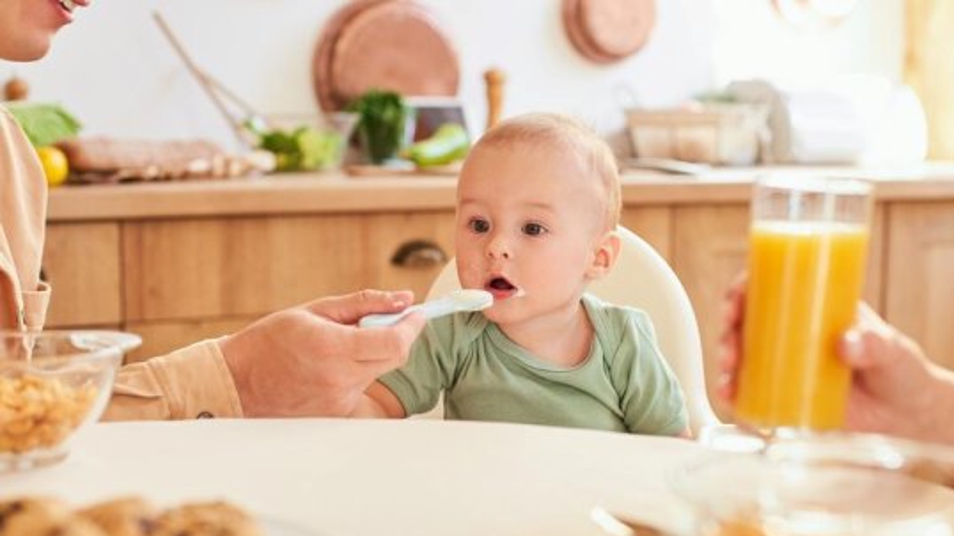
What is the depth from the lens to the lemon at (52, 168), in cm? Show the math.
Edges: (46, 145), (60, 186)
Real size across the view ≈ 7.7 cm
Size in pixels = √((60 - 46)² + (186 - 145)²) = 43 px
Focal length ≈ 1520 px
Distance from the camera = focal length × real size / size in pixels = 1520 × 7.7 / 43 = 272.2 cm
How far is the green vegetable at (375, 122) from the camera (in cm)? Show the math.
Edges: (378, 89), (378, 165)
Real size across the view ≈ 16.6 cm
Size in pixels = 165 - 89 = 76 px
Distance from the camera = focal length × real size / size in pixels = 1520 × 16.6 / 76 = 332.0 cm
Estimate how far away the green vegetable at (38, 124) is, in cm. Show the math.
Edges: (5, 106), (81, 129)
Real size across the view ≈ 14.8 cm
Size in pixels = √((81 - 5)² + (129 - 106)²) = 79 px
Distance from the camera = focal length × real size / size in pixels = 1520 × 14.8 / 79 = 284.8 cm
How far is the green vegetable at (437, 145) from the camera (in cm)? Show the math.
Edges: (414, 164), (466, 131)
Real size across the view ≈ 13.3 cm
Size in pixels = √((466 - 414)² + (164 - 131)²) = 62 px
Distance from the camera = focal length × real size / size in pixels = 1520 × 13.3 / 62 = 326.1 cm
